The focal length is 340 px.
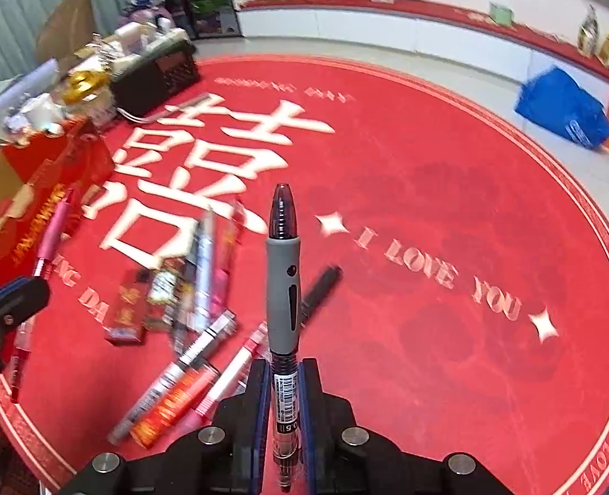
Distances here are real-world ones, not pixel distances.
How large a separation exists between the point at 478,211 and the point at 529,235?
5.3 cm

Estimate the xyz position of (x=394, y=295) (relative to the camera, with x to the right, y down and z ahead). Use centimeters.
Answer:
(6.6, 3.4, 24.3)

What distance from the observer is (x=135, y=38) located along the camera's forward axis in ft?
1.437

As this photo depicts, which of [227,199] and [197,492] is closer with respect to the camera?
[197,492]

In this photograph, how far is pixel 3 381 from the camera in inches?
8.79

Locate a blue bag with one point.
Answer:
[558, 107]

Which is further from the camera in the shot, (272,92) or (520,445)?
(272,92)

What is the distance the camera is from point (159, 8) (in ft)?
6.047

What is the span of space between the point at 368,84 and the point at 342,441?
1.604 feet

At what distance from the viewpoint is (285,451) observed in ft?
0.346

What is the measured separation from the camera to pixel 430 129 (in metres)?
0.371

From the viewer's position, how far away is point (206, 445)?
0.218 ft

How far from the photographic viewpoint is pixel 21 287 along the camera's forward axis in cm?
13.6

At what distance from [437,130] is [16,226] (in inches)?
18.45

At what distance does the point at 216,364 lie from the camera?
8.81 inches

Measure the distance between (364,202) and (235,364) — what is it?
0.587 ft

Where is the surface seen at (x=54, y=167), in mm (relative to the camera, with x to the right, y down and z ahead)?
(-270, -95, 296)

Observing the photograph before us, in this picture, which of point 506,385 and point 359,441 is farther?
point 506,385
